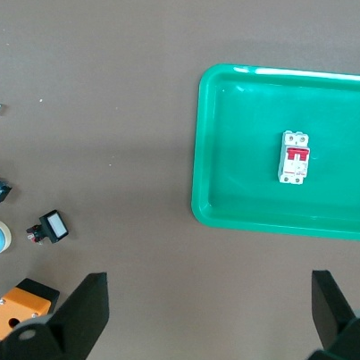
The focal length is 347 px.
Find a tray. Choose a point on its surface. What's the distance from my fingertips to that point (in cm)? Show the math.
Where the fingertips would meet: pixel (210, 277), depth ≈ 16.4 cm
Tray: pixel (213, 203), depth ≈ 59.2 cm
Ahead = object depth - fingertip depth = 59.2 - 16.4 = 42.8 cm
Right of the fingertips ≈ -2.3 cm
Down from the fingertips ≈ 2.9 cm
Straight-line distance = √(ahead² + right² + down²) = √(42.8² + (-2.3)² + 2.9²) = 43.0 cm
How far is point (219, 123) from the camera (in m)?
0.570
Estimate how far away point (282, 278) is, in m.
0.606
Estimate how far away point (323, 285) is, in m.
0.132
